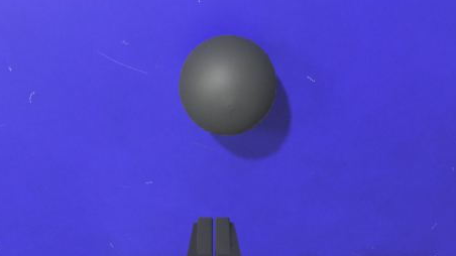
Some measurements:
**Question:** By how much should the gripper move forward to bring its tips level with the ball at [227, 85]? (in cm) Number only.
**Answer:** 11.9

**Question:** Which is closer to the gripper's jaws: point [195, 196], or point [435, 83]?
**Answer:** point [195, 196]

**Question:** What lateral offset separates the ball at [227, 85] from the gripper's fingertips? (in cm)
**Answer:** 0.9 to the right

